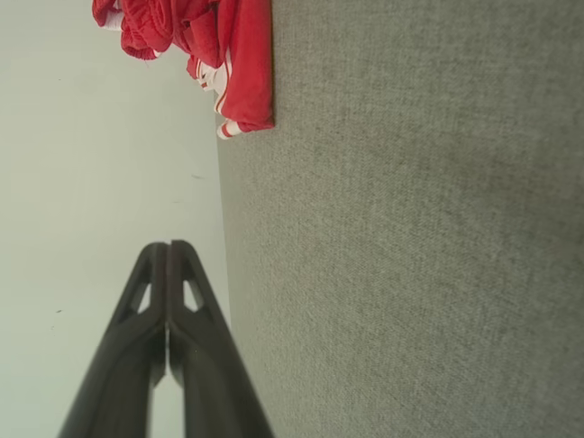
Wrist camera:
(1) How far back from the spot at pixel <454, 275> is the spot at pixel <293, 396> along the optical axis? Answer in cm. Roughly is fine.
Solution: approximately 13 cm
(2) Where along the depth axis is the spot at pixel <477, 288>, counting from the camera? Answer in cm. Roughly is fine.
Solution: approximately 14 cm
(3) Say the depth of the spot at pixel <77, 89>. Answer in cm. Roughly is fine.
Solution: approximately 48 cm
